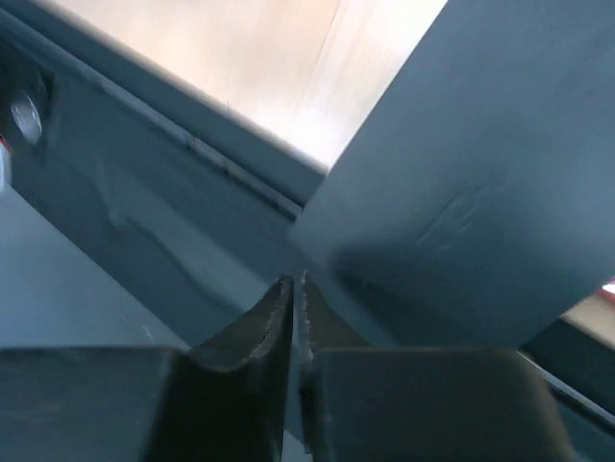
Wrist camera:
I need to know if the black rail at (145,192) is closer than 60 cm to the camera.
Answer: yes
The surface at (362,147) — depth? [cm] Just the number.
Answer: 15.6
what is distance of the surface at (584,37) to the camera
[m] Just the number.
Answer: 0.111
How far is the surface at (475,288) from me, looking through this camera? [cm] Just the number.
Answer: 14.6
